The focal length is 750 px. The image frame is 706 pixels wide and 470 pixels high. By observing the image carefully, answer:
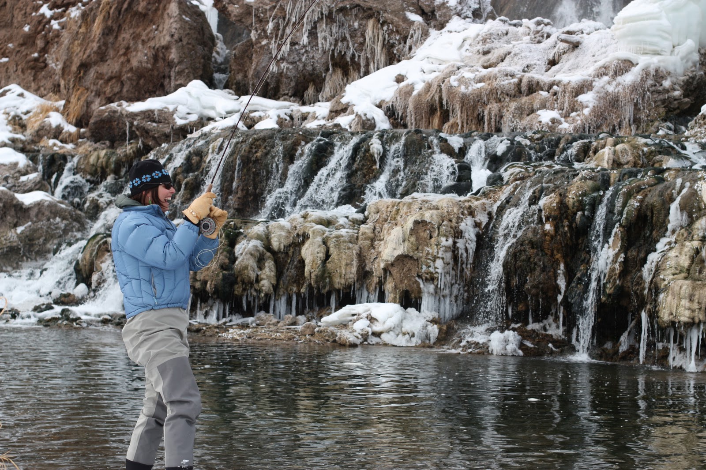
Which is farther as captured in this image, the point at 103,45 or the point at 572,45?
the point at 103,45

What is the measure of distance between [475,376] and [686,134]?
15846mm

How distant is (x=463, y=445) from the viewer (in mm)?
5664

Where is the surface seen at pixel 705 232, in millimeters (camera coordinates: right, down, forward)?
(5905, -37, 12594)

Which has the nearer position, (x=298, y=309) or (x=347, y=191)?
(x=298, y=309)

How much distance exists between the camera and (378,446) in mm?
5582

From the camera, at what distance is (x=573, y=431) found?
6242mm

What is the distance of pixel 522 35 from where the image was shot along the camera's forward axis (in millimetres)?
32688

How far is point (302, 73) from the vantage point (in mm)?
40188

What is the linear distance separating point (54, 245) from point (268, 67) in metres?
23.7

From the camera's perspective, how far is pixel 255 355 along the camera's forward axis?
12188mm

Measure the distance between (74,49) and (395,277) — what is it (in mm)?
33781

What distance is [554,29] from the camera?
3206 centimetres

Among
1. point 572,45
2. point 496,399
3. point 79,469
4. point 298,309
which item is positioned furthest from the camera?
point 572,45

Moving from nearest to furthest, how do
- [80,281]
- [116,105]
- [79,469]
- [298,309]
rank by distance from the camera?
[79,469] < [298,309] < [80,281] < [116,105]

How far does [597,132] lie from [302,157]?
9.87 m

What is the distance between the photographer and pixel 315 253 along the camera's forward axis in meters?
17.5

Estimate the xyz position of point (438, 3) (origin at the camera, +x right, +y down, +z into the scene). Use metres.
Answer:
(4.46, -12.02, 39.06)

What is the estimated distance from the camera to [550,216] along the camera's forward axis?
1517 cm

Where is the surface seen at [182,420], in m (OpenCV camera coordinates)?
(-0.88, 0.96, 3.87)

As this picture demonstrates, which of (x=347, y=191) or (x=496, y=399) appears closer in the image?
(x=496, y=399)

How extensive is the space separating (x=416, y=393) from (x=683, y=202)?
757 centimetres

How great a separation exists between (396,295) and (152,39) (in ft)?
101
